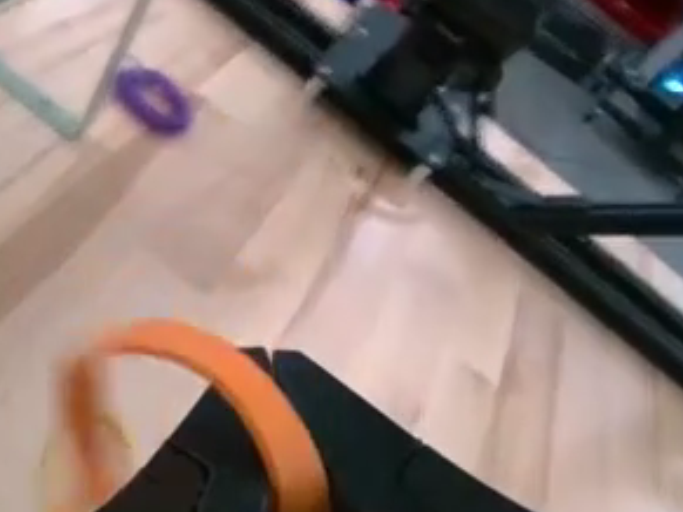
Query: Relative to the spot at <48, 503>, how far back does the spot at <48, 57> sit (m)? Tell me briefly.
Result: Something like 0.164 meters.
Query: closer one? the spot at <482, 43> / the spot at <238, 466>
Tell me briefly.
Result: It's the spot at <238, 466>.
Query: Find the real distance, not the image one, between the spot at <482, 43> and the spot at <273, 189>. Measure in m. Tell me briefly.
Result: Approximately 0.201 meters.
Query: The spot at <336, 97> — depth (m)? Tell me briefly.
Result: The spot at <336, 97> sits about 0.612 meters away.
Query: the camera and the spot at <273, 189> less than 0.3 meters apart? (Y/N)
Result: N.
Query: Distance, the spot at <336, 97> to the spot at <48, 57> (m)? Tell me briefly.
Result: Straight line: 0.243 meters.
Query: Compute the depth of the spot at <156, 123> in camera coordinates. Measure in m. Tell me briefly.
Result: 0.460 meters or so.
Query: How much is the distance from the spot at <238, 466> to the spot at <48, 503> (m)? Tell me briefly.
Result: roughly 0.244 meters
